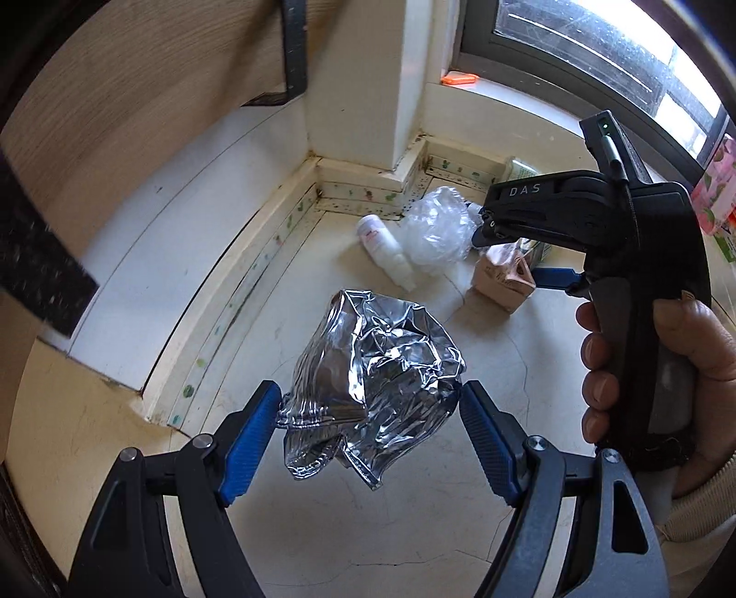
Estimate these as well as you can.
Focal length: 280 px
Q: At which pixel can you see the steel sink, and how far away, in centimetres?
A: not found
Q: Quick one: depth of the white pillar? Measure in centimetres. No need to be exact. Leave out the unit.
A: 17
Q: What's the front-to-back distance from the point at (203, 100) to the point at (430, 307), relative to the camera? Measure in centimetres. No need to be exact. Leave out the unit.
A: 14
